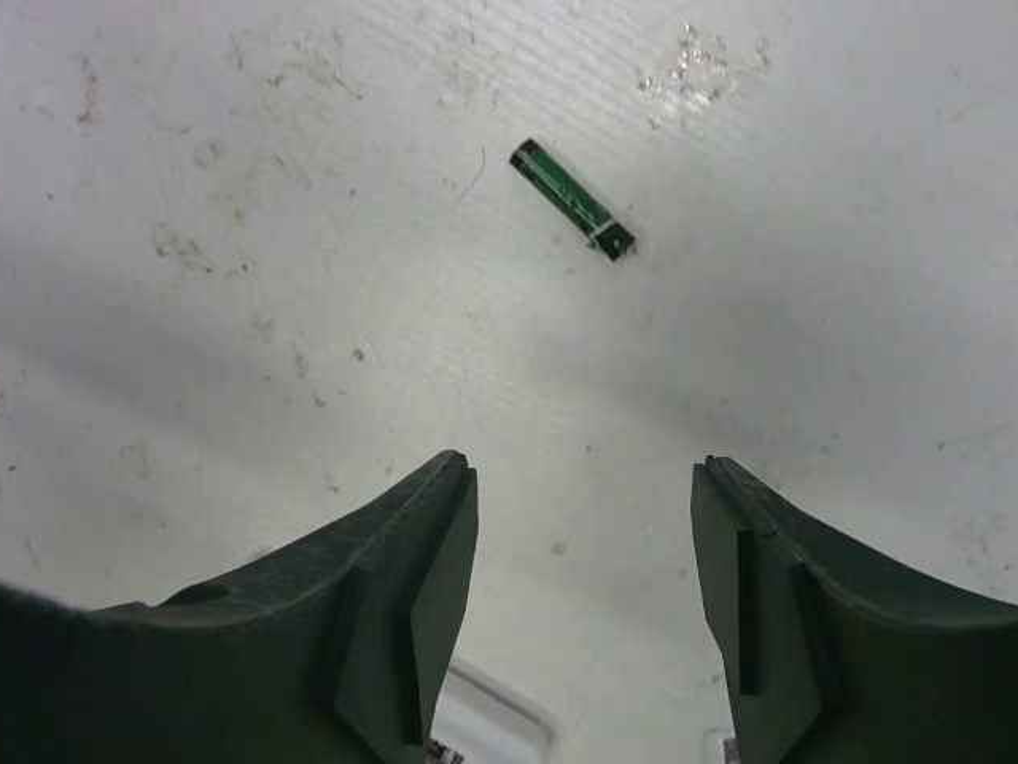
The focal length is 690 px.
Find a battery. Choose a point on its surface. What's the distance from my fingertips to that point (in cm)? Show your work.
Where the fingertips would meet: at (582, 466), depth ≈ 14.9 cm
Battery: at (608, 237), depth ≈ 20.1 cm
Ahead = object depth - fingertip depth = 20.1 - 14.9 = 5.2 cm
Right of the fingertips ≈ 0.7 cm
Down from the fingertips ≈ -6.0 cm
Total distance = sqrt(ahead^2 + right^2 + down^2) = sqrt(5.2^2 + 0.7^2 + (-6.0)^2) = 8.0 cm
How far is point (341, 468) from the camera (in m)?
0.239
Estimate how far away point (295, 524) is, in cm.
24.7
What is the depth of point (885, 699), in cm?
5.7
